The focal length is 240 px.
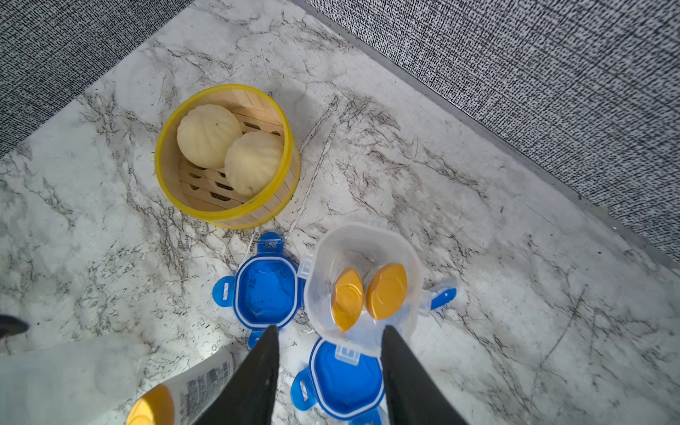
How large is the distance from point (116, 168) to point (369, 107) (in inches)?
15.37

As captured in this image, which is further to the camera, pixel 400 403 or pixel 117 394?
pixel 117 394

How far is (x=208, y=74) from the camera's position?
390mm

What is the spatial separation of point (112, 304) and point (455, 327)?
0.426 m

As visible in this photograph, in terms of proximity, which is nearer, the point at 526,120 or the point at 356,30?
the point at 526,120

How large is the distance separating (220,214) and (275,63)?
10.45 inches

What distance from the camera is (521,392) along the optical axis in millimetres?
255

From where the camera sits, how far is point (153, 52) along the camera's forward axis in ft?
1.345

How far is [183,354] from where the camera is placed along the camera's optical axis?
0.928 feet

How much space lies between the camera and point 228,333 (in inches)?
11.27

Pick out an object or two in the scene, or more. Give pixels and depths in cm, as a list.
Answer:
- steamer [236, 215]: 26.0 cm

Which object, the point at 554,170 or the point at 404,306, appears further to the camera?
the point at 554,170

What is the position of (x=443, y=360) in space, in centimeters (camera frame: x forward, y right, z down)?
(26.7, 12.7, 16.2)

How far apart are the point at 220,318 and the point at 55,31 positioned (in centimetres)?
51.3

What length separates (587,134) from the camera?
253 mm

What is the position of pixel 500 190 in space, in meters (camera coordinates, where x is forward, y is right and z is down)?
(0.315, 0.226, -0.019)

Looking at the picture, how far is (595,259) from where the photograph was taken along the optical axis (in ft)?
0.941

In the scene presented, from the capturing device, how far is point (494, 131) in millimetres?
323
